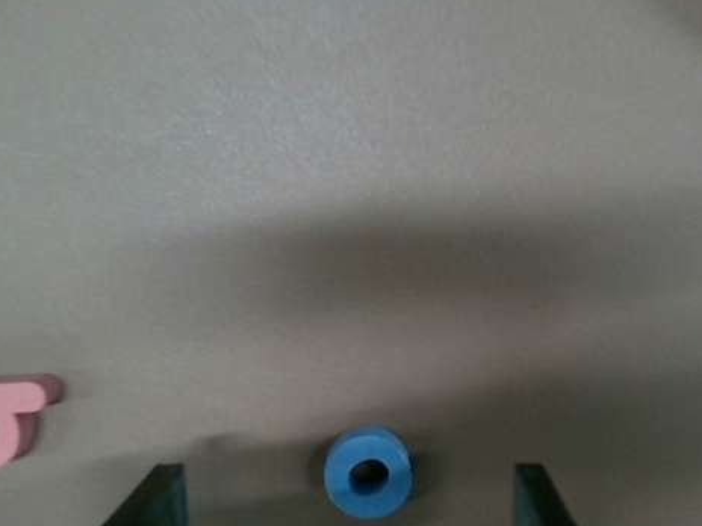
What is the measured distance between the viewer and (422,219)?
16.2cm

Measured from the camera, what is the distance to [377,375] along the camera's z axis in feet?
0.55

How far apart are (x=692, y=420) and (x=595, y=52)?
0.365 feet

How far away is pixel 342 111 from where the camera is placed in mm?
158

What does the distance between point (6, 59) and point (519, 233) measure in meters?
0.14

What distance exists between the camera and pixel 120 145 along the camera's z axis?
16.1 cm

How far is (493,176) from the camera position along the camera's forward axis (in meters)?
0.16

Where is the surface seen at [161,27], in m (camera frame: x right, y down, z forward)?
(-0.050, -0.062, 0.157)

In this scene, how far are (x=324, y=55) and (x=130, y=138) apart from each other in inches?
2.23

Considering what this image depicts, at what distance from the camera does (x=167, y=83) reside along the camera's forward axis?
15.8cm

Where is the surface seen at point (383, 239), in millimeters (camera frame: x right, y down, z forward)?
(9, -7, 163)

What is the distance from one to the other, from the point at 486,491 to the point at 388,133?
4.26 inches

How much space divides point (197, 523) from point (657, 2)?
19.6 cm

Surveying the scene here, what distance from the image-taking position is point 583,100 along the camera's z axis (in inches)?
6.14

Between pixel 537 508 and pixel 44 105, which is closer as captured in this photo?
pixel 537 508

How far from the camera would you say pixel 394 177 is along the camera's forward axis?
0.525 feet

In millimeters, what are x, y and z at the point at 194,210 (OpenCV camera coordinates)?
(-42, -14, 163)

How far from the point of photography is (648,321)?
0.537 ft

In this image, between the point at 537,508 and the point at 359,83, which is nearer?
the point at 537,508

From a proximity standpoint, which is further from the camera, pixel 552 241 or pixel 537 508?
pixel 552 241

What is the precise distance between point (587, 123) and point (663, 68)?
0.03m
